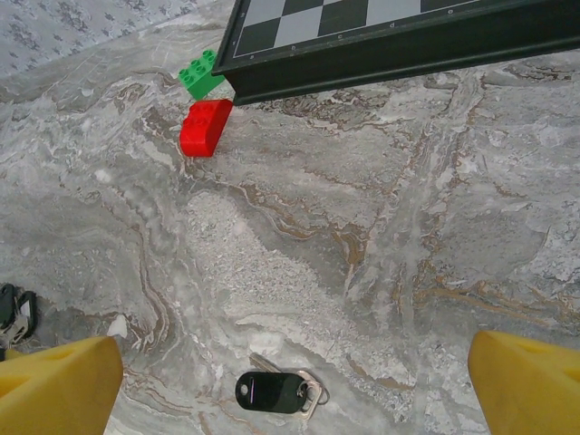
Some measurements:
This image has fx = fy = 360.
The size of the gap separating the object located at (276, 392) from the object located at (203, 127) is 19 centimeters.
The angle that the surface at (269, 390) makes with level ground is 5 deg.
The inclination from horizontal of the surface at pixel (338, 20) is 0 deg.
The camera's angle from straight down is 35 deg.
